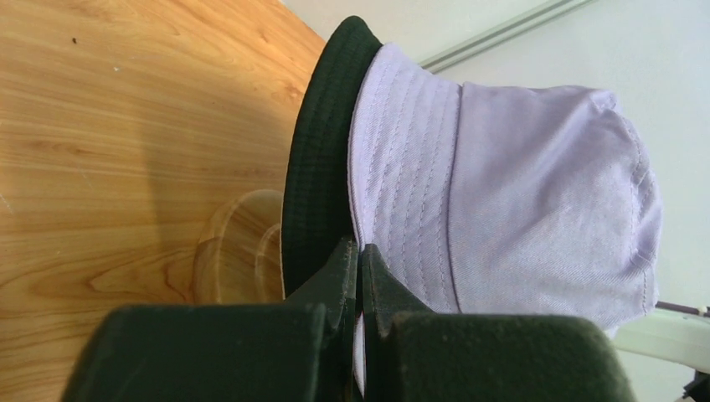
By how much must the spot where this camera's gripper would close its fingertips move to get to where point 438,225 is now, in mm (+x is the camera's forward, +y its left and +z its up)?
(1, -33, 10)

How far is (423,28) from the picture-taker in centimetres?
67.0

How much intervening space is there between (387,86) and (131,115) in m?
0.161

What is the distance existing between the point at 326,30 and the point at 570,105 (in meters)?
0.496

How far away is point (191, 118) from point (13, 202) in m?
0.129

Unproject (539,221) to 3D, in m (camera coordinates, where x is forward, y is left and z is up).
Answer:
(0.152, -0.075, -0.007)

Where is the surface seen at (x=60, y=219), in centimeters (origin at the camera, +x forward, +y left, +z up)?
(16.5, 13.9, -0.7)

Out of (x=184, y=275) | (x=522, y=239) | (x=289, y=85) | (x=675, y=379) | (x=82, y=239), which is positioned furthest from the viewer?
(x=675, y=379)

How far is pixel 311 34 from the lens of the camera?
1.821 feet

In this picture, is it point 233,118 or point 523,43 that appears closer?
point 233,118

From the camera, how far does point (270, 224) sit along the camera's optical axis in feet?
0.911

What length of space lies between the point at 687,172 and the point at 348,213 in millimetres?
794

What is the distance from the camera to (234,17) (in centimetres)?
36.5

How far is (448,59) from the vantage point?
791 millimetres

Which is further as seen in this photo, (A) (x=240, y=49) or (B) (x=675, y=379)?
(B) (x=675, y=379)

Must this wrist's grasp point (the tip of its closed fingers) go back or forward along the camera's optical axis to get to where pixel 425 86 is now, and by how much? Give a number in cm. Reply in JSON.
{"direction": "forward", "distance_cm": 2.5}

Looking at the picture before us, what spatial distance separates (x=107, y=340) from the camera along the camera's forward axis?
3.3 cm

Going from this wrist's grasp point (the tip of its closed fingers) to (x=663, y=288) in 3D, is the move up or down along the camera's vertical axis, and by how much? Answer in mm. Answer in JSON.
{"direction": "down", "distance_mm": 139}

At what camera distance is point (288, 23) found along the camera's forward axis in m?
0.487

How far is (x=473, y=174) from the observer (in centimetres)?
15.9

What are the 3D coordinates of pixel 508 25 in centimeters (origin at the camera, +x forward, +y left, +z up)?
(74.2, -30.5, 37.1)

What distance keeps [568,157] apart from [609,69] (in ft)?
2.306

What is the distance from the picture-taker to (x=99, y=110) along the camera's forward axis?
199 millimetres

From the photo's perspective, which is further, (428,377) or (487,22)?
(487,22)

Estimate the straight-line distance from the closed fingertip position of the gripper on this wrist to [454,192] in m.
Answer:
0.047

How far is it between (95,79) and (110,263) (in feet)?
0.351

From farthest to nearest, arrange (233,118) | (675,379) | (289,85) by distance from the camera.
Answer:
(675,379), (289,85), (233,118)
